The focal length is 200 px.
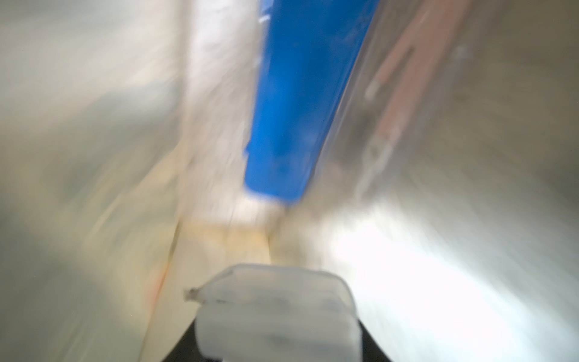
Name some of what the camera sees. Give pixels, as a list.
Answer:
- clear case (394, 78)

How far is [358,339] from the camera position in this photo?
0.199 ft
